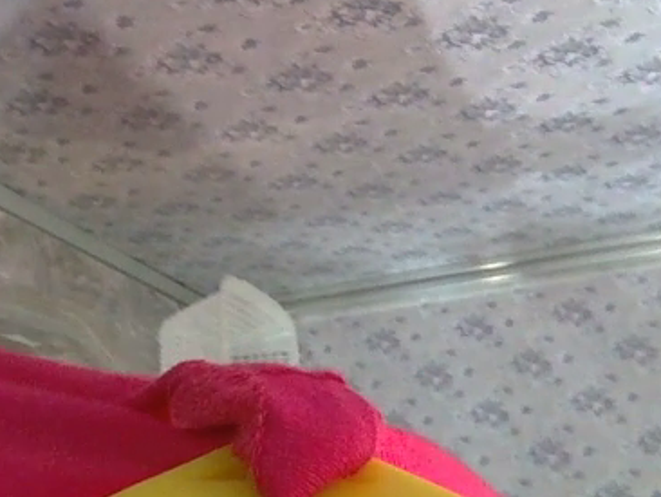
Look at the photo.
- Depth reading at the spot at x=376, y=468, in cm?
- about 8.0 cm
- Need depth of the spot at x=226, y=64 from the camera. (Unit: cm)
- about 50.4 cm
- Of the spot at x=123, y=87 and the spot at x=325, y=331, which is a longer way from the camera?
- the spot at x=325, y=331
